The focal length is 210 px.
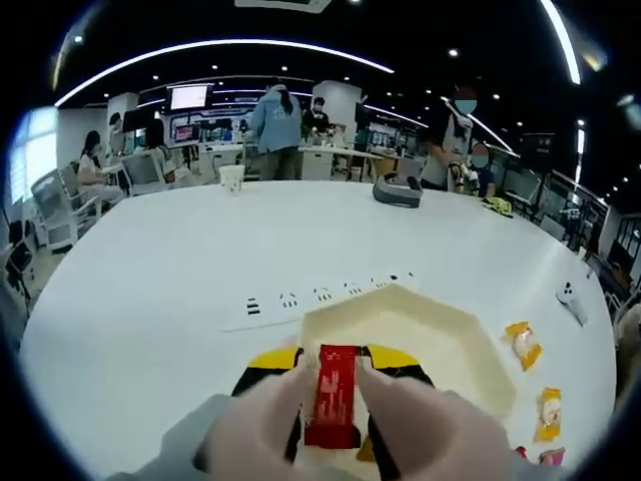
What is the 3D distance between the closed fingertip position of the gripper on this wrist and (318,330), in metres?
0.066

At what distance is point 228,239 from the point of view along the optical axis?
338 millimetres

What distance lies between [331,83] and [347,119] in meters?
1.108

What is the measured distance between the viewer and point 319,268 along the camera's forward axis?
302 mm

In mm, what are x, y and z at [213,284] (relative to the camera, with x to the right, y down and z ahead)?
(-146, 47, 240)

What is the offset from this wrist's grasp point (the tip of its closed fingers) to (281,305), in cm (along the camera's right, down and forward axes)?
(-5.0, 1.5, 10.5)

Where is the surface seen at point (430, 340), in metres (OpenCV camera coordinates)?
(0.109, 0.100, 0.194)

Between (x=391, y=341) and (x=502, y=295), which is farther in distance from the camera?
(x=502, y=295)

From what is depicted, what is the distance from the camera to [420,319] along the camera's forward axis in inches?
8.42

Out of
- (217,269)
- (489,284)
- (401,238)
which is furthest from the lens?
(401,238)

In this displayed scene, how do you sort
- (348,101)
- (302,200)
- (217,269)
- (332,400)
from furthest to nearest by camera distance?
1. (348,101)
2. (302,200)
3. (217,269)
4. (332,400)

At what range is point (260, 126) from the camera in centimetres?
145.2

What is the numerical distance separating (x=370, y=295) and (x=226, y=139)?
5693 mm

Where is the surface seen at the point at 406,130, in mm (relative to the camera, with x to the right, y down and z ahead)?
(2034, -3059, 4684)

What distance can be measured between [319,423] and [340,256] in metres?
0.259

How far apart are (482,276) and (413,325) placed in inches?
9.34

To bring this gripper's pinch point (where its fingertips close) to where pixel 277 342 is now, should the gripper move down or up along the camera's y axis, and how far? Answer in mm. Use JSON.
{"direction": "down", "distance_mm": 40}

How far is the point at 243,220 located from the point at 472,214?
0.838 meters

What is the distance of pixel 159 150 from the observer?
1.177 meters

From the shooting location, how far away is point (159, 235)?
0.316 m

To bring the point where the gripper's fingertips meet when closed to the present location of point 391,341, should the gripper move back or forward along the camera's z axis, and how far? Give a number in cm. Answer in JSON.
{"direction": "forward", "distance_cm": 6.9}

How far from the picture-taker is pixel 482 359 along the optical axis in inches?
6.06

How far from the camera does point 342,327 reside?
19.9 cm

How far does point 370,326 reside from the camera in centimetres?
20.7

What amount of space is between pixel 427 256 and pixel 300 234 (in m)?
0.240

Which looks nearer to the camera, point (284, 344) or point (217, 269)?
point (284, 344)

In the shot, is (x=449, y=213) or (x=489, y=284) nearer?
(x=489, y=284)
